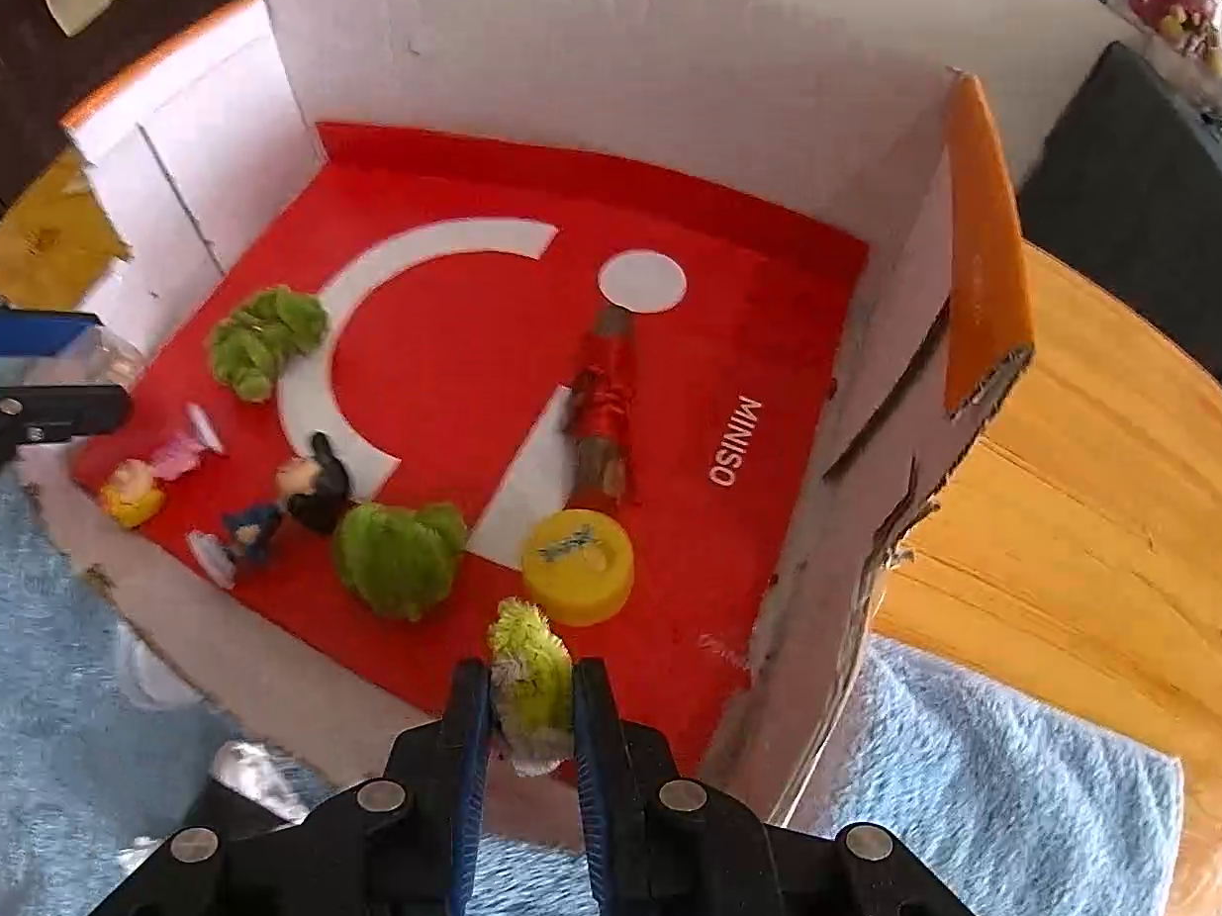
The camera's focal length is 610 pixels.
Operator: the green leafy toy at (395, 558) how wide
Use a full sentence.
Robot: From the image, the width of the green leafy toy at (395, 558) is estimated at 3.2 cm.
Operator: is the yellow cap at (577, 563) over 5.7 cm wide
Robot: nope
